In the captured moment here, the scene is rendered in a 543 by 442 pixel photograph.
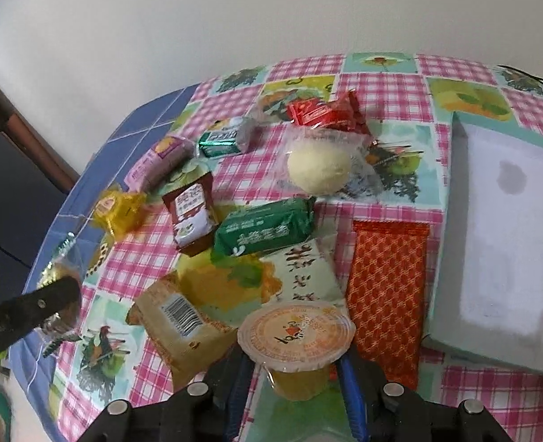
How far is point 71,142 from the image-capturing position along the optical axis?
950 mm

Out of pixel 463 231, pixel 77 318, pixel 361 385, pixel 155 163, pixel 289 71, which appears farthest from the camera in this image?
pixel 289 71

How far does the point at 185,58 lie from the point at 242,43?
14.8 centimetres

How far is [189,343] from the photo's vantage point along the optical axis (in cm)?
16.4

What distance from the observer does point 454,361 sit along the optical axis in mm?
131

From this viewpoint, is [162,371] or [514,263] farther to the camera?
[162,371]

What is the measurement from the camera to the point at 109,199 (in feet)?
1.051

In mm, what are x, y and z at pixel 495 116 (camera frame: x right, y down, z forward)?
(263, -142, 233)

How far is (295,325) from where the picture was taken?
0.104 metres

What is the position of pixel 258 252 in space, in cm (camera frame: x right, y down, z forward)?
(-1.1, 2.6, 22.5)

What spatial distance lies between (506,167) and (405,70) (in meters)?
0.223

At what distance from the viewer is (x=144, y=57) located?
1.780ft

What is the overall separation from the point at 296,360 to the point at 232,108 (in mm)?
398

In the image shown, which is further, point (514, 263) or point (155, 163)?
point (155, 163)

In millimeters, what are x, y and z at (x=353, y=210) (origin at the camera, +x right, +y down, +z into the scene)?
(70, -10, 227)

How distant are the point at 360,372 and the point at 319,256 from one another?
118 millimetres

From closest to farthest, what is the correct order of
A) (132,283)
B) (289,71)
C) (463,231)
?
(463,231), (132,283), (289,71)

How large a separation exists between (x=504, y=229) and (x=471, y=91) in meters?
0.227

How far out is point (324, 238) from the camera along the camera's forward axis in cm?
20.3

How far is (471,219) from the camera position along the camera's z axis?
0.591 ft

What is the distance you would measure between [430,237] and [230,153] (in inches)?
9.40

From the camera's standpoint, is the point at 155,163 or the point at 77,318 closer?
the point at 77,318

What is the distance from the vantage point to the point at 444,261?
0.170 metres
